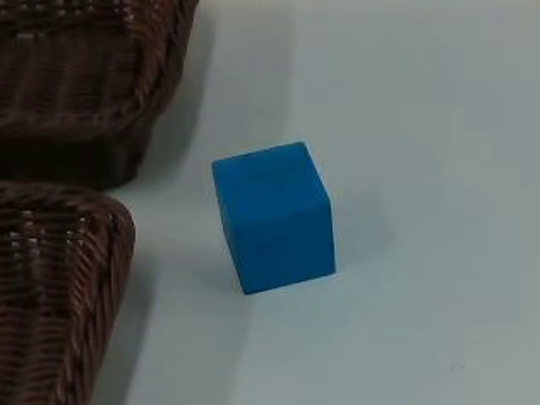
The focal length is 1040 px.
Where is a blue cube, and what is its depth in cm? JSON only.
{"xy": [273, 199], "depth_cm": 49.6}
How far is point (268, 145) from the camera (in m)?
0.599
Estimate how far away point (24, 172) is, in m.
0.551
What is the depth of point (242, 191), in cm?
50.1
